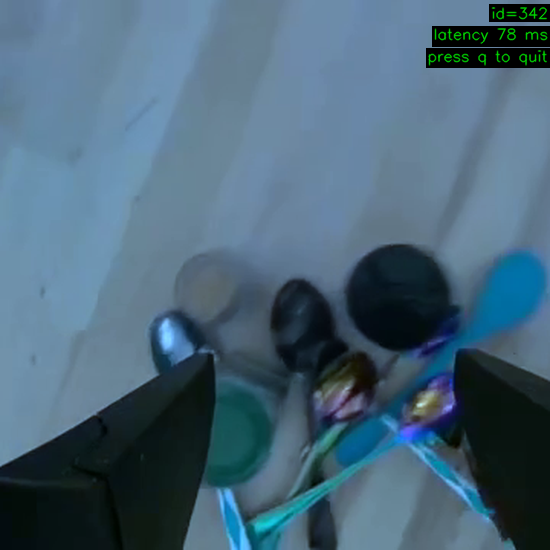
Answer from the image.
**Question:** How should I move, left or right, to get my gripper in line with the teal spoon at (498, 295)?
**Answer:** right

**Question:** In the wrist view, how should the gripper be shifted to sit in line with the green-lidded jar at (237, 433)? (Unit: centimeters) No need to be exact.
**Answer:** left 3 centimeters, down 8 centimeters

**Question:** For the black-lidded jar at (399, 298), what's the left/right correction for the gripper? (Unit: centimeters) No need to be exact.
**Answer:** right 4 centimeters

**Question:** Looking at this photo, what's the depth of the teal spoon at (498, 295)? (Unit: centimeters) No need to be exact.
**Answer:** 30 centimeters

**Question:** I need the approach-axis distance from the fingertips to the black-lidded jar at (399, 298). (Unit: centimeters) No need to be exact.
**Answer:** 10 centimeters

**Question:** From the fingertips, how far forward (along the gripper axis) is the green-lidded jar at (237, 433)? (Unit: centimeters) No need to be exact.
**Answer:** 8 centimeters

